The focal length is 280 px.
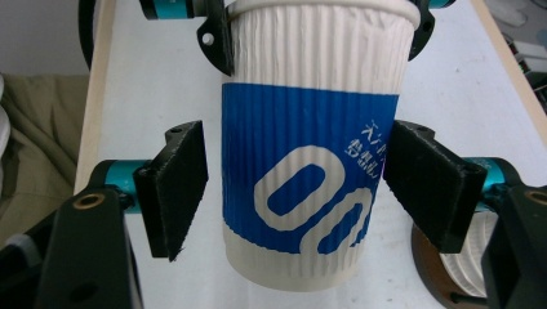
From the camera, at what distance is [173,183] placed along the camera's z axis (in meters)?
0.08

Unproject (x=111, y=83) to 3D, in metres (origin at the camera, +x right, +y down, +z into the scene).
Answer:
(-0.140, -0.061, 0.241)

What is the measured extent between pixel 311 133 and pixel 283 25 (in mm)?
30

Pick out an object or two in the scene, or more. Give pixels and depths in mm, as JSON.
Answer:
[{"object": "cup", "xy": [310, 160], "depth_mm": 81}]

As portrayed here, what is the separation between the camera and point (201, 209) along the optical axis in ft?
0.72

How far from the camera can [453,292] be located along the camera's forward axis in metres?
0.23

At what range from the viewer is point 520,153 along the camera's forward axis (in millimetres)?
339

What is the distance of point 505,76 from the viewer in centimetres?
39.4

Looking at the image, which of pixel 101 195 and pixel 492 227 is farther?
pixel 492 227

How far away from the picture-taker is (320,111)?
0.08 metres

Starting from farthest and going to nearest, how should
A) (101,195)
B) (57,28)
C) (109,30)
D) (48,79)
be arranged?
(57,28)
(48,79)
(109,30)
(101,195)

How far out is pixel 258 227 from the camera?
93 millimetres

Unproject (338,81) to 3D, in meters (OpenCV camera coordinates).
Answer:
(0.017, -0.019, 0.074)

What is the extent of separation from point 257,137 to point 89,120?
0.20 metres

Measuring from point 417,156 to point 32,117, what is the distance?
1.181 feet

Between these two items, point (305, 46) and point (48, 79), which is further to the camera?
point (48, 79)

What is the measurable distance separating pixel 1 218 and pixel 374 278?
1.047 feet

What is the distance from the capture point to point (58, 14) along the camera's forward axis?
959mm
